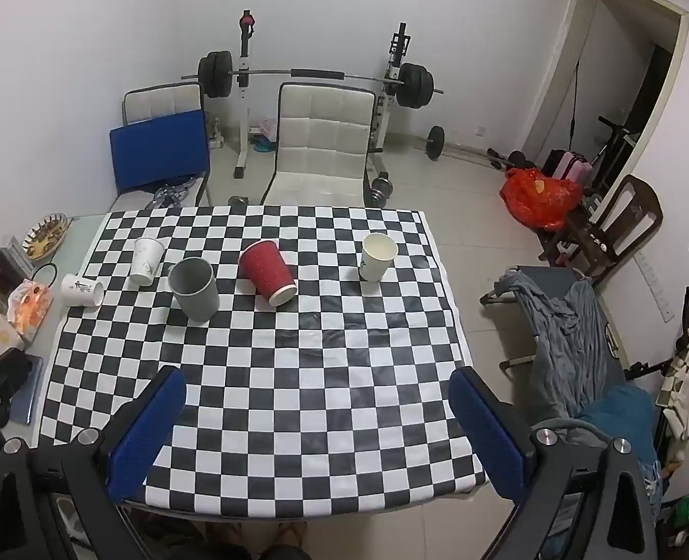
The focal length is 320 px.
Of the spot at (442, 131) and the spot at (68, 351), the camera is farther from the spot at (442, 131).
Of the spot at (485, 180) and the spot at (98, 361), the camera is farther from the spot at (485, 180).
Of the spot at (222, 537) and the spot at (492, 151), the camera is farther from the spot at (492, 151).
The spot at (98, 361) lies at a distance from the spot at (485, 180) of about 292.1 cm.
